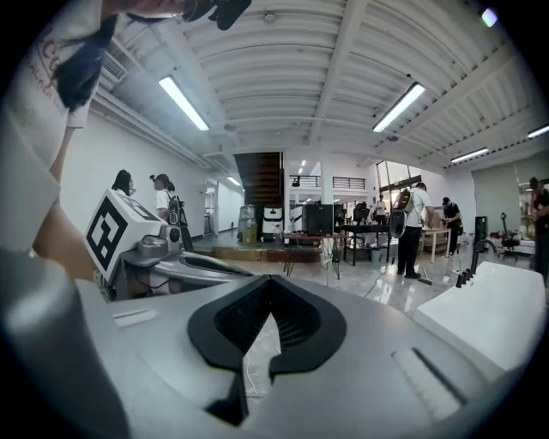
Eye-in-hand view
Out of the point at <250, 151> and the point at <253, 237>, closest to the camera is the point at <250, 151>.
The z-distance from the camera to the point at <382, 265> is 204cm.
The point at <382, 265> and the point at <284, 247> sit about 208cm from each other.
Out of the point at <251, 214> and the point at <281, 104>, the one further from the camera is the point at <251, 214>.
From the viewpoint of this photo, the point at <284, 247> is 274cm away.
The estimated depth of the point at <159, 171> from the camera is 196cm.
